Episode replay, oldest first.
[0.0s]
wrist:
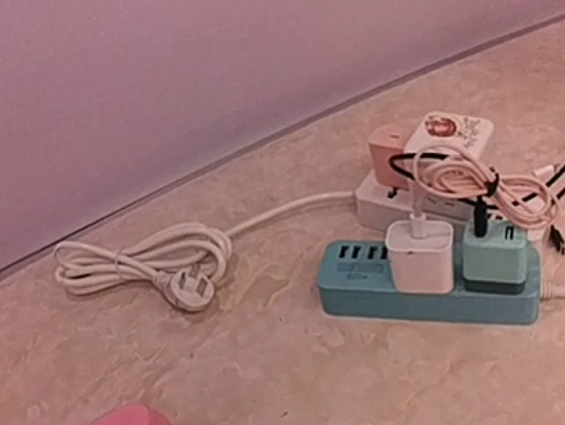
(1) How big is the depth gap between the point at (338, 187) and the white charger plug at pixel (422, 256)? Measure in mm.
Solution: 183
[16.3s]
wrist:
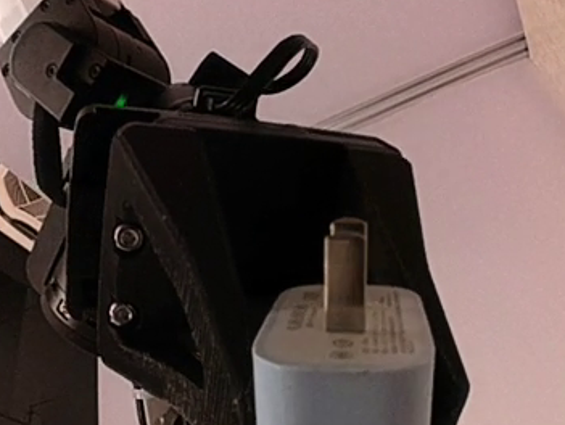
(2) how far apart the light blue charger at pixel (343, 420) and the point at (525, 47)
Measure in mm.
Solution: 1012
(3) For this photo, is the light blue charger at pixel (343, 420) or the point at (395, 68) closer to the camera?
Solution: light blue charger at pixel (343, 420)
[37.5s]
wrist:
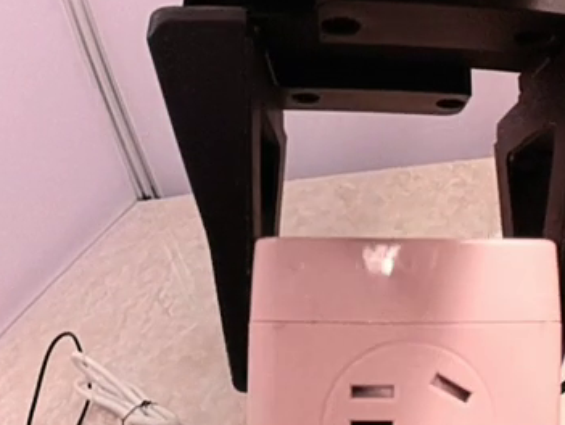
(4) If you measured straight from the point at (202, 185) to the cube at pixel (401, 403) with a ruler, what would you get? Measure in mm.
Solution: 57
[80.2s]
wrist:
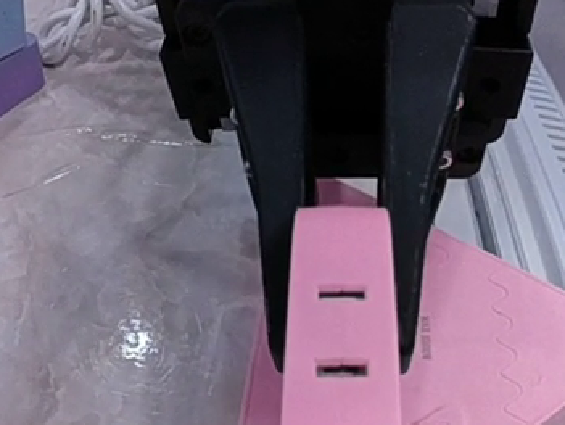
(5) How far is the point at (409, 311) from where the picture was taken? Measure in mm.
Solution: 104
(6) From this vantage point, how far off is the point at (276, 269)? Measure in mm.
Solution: 107
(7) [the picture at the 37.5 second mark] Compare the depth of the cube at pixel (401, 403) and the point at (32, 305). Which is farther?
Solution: point at (32, 305)
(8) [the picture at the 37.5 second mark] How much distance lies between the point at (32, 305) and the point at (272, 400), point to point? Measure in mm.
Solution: 790
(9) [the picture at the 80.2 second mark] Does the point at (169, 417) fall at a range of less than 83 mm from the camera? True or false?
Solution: False
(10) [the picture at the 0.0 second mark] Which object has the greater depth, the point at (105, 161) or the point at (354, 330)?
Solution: point at (105, 161)
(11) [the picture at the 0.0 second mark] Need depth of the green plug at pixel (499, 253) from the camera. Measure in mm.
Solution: 332
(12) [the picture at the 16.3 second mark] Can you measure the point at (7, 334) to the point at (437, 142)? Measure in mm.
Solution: 2433
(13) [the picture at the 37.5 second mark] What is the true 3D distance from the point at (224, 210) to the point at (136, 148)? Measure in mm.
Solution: 974
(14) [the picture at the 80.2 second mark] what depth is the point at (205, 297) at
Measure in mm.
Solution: 213
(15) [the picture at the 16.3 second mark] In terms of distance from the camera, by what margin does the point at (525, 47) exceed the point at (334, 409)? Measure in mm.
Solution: 858
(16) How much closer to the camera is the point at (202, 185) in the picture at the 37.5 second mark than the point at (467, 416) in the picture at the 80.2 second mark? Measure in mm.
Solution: 24
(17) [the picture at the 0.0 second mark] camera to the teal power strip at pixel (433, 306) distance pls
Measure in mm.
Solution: 379
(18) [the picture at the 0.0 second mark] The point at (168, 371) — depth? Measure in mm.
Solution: 413
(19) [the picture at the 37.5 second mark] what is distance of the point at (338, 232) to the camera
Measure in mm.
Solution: 678
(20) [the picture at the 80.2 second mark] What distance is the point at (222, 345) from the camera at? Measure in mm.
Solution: 199
